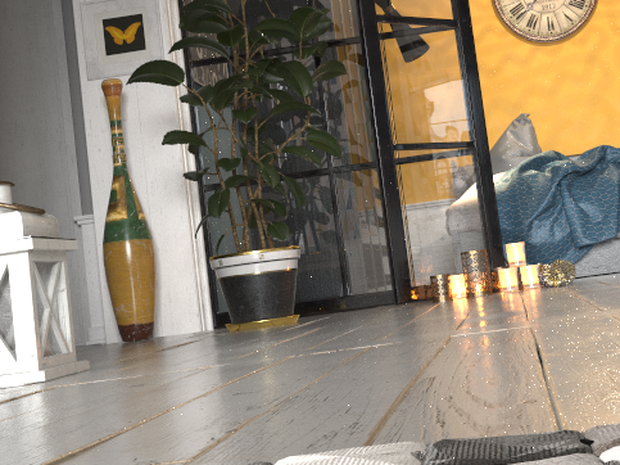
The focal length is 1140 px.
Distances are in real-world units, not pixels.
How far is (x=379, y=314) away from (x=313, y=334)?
1.00 m

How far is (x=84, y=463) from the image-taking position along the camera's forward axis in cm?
110

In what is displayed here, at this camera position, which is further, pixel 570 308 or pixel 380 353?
pixel 570 308

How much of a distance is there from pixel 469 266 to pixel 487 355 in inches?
129

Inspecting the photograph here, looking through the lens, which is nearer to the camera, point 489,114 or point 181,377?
point 181,377

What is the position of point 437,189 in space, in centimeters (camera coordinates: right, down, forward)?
(54, -18, 484)

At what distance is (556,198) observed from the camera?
17.8 ft

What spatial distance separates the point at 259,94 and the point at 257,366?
8.63 ft

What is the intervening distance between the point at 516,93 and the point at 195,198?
320 centimetres

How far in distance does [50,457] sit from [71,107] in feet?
14.9

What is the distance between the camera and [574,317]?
2.25 meters

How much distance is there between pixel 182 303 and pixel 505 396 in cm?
406

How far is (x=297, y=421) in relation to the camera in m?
1.16

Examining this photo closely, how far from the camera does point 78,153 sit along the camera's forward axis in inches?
216

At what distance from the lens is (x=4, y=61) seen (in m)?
5.69

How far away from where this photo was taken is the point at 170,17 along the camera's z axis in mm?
5210

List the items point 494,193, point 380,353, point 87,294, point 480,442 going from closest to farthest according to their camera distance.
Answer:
point 480,442 < point 380,353 < point 494,193 < point 87,294

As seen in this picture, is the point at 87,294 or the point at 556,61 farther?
the point at 556,61

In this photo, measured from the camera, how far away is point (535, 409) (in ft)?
3.30

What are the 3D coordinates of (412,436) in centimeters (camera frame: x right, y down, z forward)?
(9, 17, 95)

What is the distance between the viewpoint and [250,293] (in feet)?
14.5

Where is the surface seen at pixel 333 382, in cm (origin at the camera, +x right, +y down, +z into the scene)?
(3, 20, 156)

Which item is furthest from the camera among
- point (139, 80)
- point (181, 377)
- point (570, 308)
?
point (139, 80)
